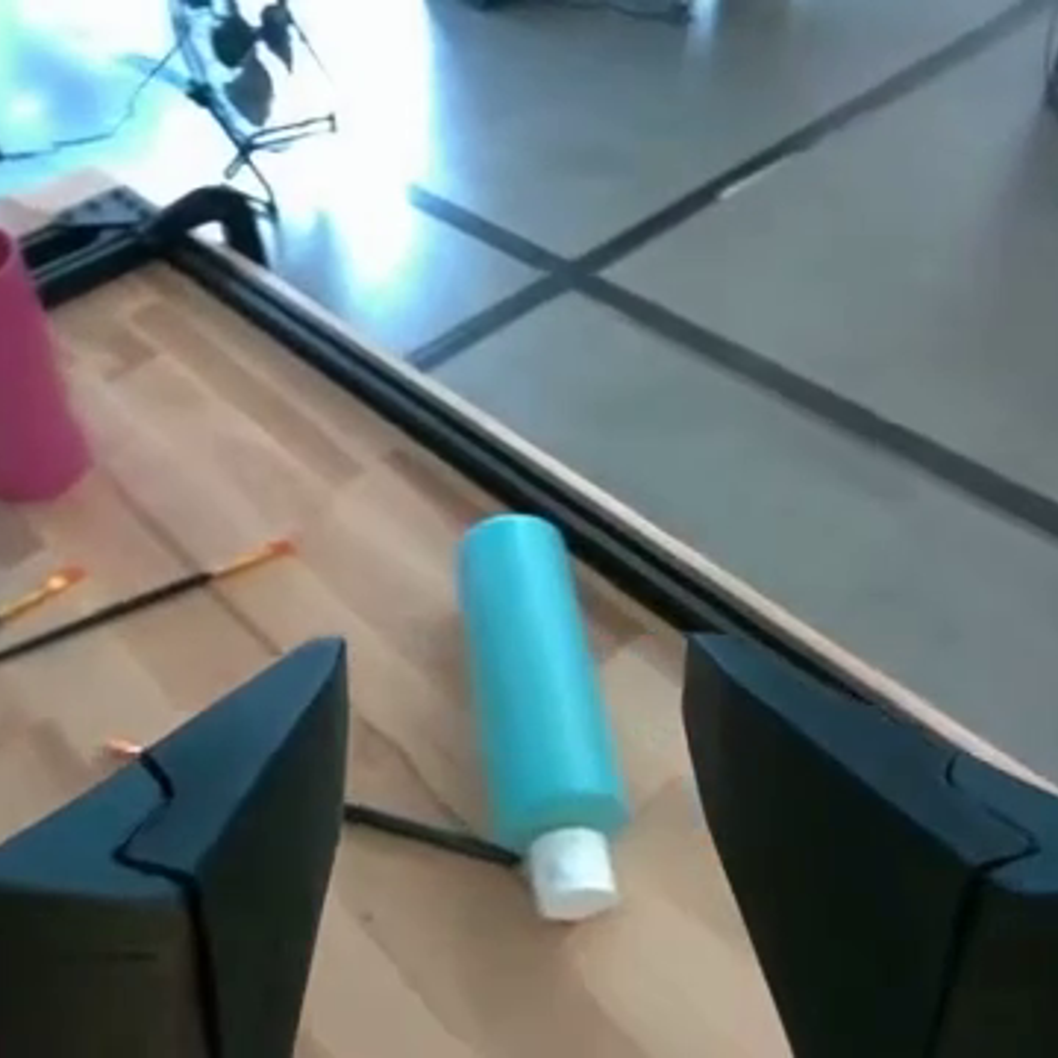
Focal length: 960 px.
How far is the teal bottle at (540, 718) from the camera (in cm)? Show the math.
Actual span ≈ 16.4 cm
Edge pixels: (502, 514), (578, 921)
Span in the image = √((578 - 502)² + (921 - 514)²) = 414 px
Depth = focal length · actual span / span in the image = 960 · 16.4 / 414 = 38.0 cm
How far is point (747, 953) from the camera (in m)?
0.328
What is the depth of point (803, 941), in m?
0.081
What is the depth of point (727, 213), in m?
2.226
